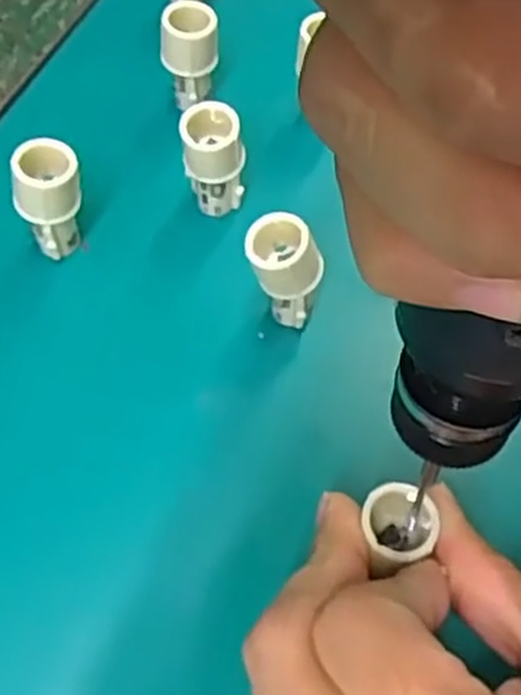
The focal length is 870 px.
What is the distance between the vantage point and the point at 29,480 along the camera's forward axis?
0.27 metres

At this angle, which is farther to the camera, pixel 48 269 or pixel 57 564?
pixel 48 269

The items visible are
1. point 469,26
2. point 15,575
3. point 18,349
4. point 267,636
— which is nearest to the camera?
point 469,26

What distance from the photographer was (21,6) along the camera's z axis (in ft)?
1.15

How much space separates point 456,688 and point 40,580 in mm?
133

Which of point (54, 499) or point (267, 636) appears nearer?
point (267, 636)

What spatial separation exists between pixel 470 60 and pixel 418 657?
122 mm

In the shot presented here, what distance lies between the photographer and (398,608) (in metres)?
0.18

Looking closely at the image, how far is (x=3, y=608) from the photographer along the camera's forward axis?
0.822 feet

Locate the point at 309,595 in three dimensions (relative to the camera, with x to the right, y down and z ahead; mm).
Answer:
(11, 53, 192)

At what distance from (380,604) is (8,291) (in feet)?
0.56

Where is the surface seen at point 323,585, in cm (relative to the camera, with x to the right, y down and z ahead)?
(1.4, 5.1, 19.4)

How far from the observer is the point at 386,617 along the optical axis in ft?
0.57

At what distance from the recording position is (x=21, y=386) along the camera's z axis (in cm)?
27.7

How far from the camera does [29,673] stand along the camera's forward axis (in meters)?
0.24

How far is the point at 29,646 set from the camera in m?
0.25

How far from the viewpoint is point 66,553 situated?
0.26 metres

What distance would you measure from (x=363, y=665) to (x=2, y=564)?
0.12 m

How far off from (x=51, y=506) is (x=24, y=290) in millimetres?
72

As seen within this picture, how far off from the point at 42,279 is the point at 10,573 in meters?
0.09

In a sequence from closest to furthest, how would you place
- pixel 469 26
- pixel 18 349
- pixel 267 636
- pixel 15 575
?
pixel 469 26 < pixel 267 636 < pixel 15 575 < pixel 18 349

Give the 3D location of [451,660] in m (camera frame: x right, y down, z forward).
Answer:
(0.037, 0.059, 0.170)
